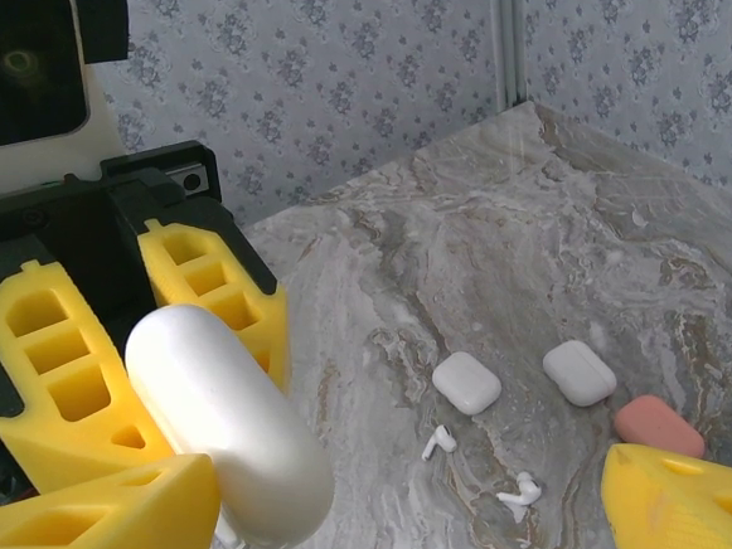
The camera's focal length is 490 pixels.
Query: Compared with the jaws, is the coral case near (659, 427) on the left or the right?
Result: right
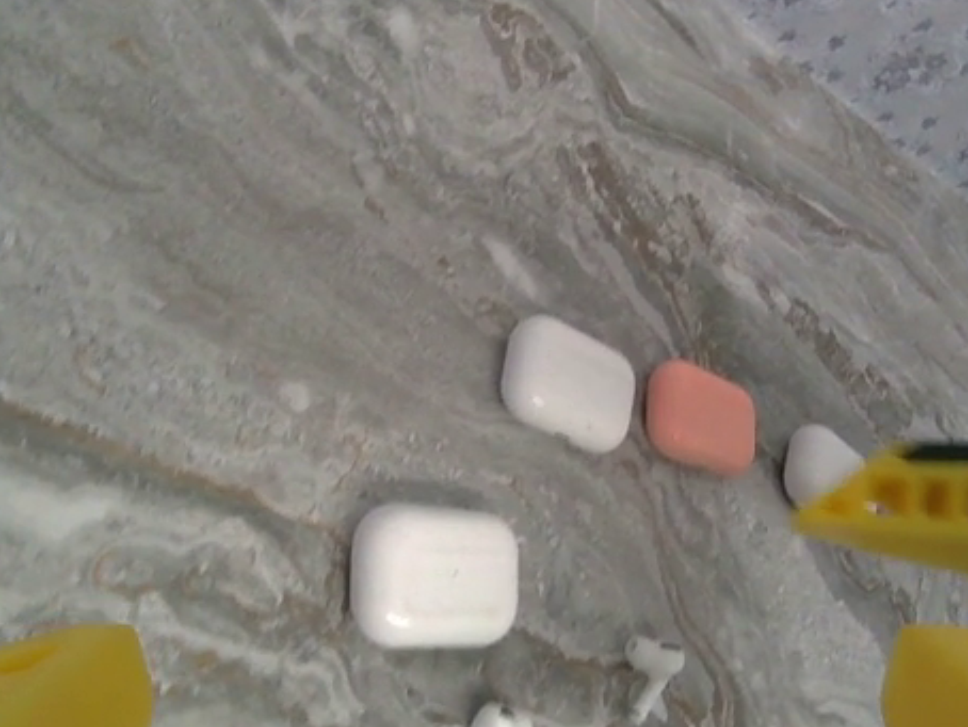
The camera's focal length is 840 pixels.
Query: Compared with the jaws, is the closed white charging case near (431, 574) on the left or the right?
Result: left
